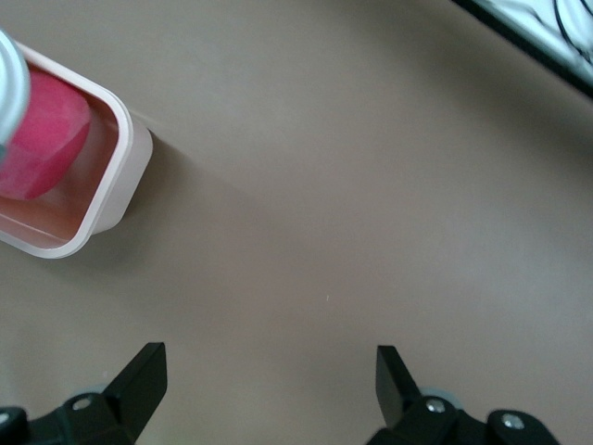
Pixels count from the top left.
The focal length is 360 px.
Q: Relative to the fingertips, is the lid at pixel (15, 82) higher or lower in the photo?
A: Higher.
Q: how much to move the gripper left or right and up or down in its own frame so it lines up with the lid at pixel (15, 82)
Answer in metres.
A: 0.284 m left / 0.182 m up.
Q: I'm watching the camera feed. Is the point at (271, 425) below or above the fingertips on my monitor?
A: Below.
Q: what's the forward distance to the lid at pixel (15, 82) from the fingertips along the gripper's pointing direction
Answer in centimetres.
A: 23.4 cm.
